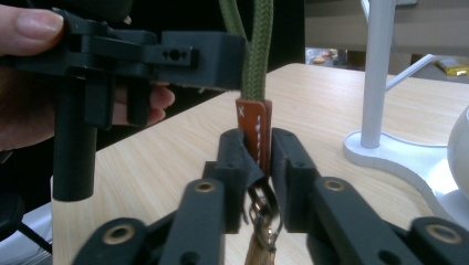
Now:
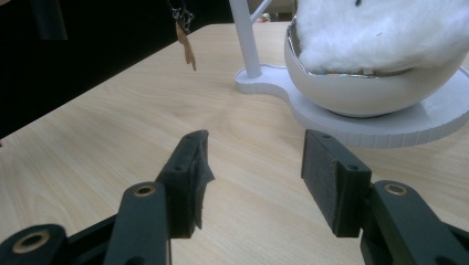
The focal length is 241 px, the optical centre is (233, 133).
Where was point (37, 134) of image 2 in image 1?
[122, 156]
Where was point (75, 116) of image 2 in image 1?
[159, 145]
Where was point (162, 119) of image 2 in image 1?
hidden
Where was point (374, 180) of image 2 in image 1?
out of view
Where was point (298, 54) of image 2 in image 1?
out of view
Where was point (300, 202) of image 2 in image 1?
out of view
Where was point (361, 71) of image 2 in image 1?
out of view
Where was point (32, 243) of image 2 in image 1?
on the gripper
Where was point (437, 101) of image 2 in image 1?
out of view
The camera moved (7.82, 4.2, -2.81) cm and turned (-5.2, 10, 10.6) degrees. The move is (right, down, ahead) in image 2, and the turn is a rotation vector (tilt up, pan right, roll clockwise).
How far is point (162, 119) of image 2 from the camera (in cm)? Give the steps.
In image 1: hidden, so can't triangulate
Depth by eye ≈ 33.0 cm
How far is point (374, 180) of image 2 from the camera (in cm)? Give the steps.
In image 1: out of view, so can't triangulate
Depth by eye ≈ 17.9 cm
